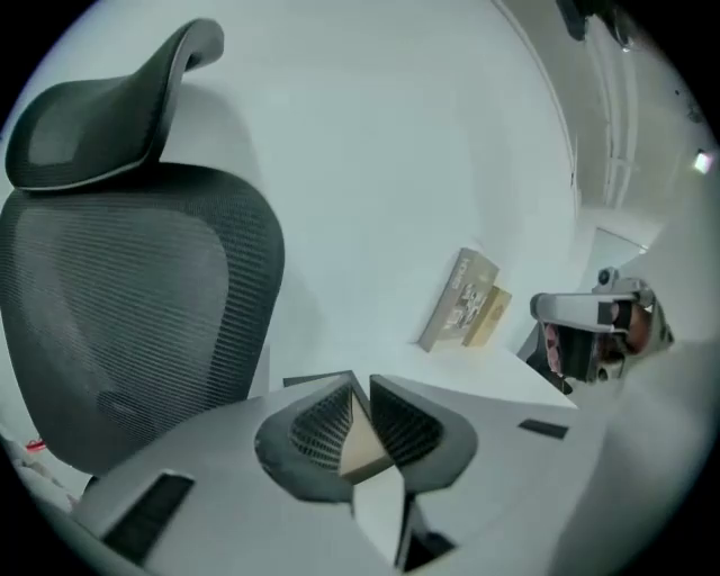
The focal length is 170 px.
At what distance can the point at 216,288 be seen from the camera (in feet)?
0.339

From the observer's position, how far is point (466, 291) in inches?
14.98

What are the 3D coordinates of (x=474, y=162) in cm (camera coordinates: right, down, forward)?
(25.7, -28.3, 28.6)

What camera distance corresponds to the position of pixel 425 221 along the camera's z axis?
0.305 metres

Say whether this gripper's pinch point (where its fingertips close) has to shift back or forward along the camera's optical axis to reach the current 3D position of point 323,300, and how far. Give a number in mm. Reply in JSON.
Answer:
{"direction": "forward", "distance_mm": 184}

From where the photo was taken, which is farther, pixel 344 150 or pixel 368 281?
pixel 368 281

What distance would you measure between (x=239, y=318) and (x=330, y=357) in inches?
10.92

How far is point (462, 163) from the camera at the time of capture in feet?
0.913

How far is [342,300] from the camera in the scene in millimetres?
308

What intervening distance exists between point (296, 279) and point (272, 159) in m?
0.175

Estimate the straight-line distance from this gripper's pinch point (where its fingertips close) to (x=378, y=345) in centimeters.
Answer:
30.6

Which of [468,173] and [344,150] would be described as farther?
[468,173]

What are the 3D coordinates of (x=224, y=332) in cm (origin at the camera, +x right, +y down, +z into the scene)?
(-10.4, 3.4, 10.8)

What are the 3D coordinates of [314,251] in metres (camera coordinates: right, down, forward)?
(-0.069, -0.056, 0.251)

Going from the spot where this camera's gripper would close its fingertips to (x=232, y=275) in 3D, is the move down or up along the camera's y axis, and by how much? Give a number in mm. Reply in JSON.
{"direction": "up", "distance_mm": 63}

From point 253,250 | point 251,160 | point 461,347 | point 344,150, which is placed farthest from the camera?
point 461,347

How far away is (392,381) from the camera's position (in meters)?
0.085

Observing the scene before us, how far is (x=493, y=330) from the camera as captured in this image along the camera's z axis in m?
0.529

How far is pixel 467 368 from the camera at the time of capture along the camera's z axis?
0.454 m

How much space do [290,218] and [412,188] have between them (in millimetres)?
209

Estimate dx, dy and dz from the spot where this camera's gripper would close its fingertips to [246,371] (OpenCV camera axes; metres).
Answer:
(-0.103, 0.017, 0.009)

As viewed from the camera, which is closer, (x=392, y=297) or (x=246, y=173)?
(x=246, y=173)

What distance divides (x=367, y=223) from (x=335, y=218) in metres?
0.053

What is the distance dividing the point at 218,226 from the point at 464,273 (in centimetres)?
43.8

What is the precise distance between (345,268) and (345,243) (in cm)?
4.2

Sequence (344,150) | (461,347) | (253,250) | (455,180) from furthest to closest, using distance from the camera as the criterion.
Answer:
(461,347) > (455,180) > (344,150) > (253,250)

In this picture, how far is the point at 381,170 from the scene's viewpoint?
0.769 ft
